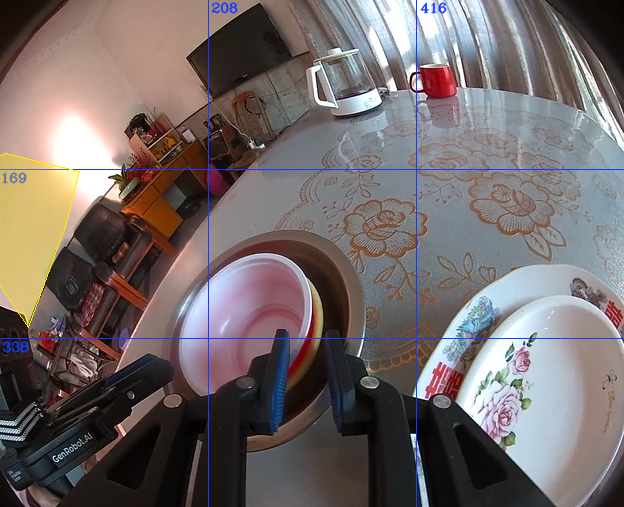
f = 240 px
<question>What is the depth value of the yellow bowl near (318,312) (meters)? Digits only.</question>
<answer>0.139</answer>
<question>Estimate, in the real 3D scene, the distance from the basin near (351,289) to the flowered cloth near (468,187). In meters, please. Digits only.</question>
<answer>0.204</answer>
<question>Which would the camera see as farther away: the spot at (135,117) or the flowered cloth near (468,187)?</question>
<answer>spot at (135,117)</answer>
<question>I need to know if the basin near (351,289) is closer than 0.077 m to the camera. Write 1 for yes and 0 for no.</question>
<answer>0</answer>
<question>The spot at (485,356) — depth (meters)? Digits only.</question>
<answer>0.094</answer>
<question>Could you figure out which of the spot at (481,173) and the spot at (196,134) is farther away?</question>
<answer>spot at (196,134)</answer>
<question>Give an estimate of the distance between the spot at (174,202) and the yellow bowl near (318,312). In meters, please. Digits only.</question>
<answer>3.162</answer>
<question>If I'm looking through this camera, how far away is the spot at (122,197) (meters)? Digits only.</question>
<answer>2.020</answer>
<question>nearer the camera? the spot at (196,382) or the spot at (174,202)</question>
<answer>spot at (196,382)</answer>
